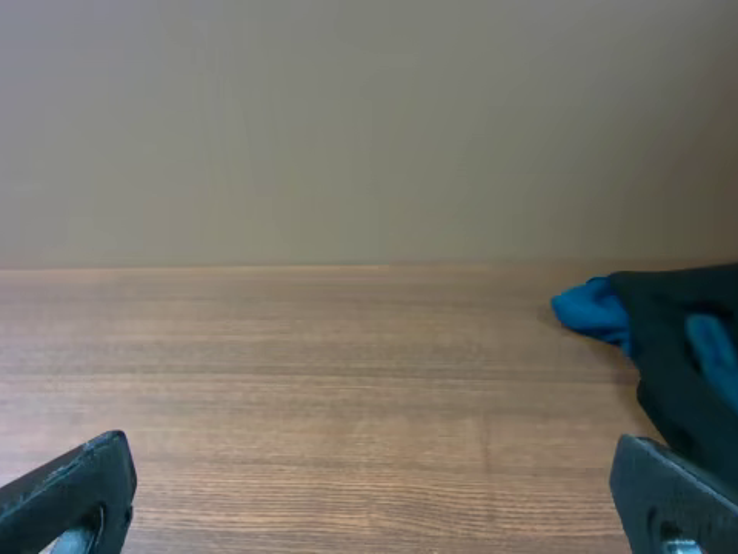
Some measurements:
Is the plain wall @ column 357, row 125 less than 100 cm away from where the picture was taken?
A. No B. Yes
B
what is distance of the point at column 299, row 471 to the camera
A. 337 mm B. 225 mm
A
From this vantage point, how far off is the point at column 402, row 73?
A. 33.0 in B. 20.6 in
B
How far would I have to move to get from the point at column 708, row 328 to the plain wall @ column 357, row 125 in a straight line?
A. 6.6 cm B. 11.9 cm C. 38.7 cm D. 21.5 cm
C
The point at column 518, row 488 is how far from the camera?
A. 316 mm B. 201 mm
A
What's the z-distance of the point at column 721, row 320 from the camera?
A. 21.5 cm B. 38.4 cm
B
